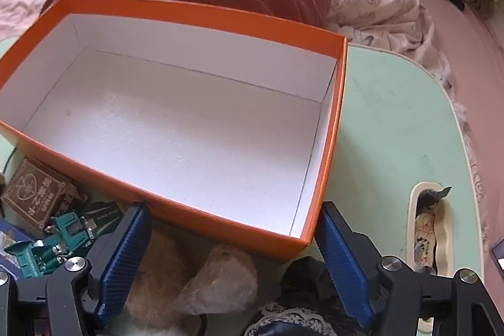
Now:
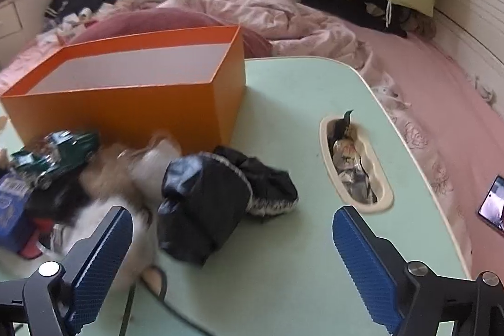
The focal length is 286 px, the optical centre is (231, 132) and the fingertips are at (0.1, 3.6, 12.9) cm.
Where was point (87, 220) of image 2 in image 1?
out of view
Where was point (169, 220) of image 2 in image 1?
out of view
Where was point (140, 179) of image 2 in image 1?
[202, 311]
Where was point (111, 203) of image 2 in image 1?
out of view
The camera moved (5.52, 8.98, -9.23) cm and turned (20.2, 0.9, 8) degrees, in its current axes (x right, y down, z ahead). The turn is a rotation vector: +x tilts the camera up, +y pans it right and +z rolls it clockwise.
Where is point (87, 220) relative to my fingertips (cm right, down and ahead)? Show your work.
Same point in image 1: out of view, so can't triangulate
Depth by eye ≈ 14.7 cm
Right of the camera ≈ -8.4 cm
Down from the camera ≈ 5.2 cm
From the fingertips = (right, down, depth) - fingertips = (-8.4, 5.2, 14.7) - (0.1, 3.6, 12.9) = (-8.5, 1.6, 1.8) cm
Is that point where the fingertips would close? no
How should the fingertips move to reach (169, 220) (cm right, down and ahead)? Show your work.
Same point in image 1: out of view, so can't triangulate
Depth by eye ≈ 13.2 cm
Right of the camera ≈ -3.0 cm
Down from the camera ≈ 4.3 cm
From the fingertips = (right, down, depth) - fingertips = (-3.0, 4.3, 13.2) - (0.1, 3.6, 12.9) = (-3.1, 0.7, 0.3) cm
Is that point where the fingertips would close? maybe
